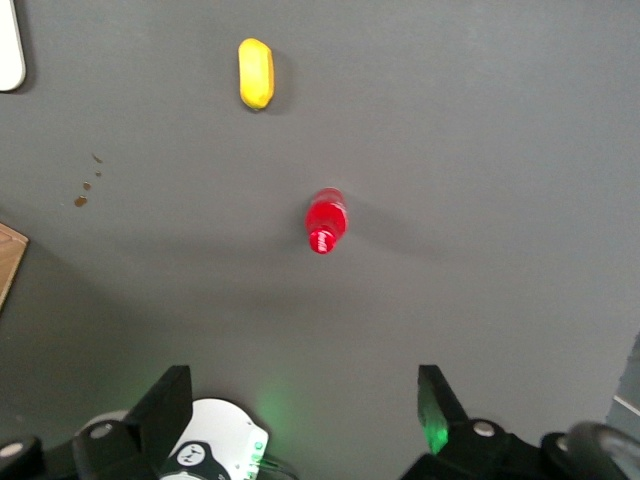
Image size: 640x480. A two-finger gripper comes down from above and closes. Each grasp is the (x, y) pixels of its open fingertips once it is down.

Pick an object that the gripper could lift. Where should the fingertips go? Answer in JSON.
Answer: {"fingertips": [[237, 76], [281, 76]]}

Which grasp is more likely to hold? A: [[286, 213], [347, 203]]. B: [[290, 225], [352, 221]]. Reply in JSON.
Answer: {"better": "B", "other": "slips"}

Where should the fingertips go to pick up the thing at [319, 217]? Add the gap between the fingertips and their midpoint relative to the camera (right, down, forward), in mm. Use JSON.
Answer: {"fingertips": [[292, 235], [351, 223]], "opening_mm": 66, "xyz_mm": [-3, -12, 417]}

